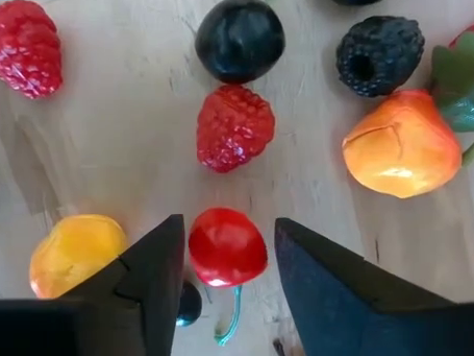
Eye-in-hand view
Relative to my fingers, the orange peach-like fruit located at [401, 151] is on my right.
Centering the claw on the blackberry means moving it 4.1 centimeters right and 5.4 centimeters up.
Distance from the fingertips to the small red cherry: 1.2 centimeters.
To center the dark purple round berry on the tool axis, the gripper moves 0.1 centimeters right and 5.8 centimeters up.
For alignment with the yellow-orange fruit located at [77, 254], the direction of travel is left.
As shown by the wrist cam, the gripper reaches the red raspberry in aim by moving up.
